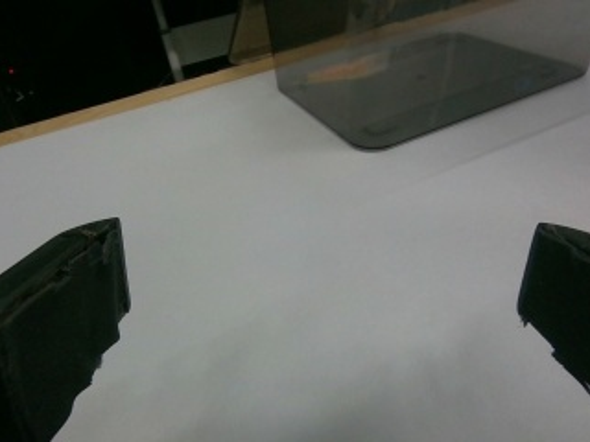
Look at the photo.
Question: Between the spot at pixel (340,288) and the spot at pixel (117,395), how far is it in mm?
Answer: Estimated: 107 millimetres.

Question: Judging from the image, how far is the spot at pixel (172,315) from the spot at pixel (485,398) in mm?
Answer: Somewhere around 137 millimetres.

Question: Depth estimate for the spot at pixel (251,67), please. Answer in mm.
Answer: Roughly 445 millimetres from the viewpoint.

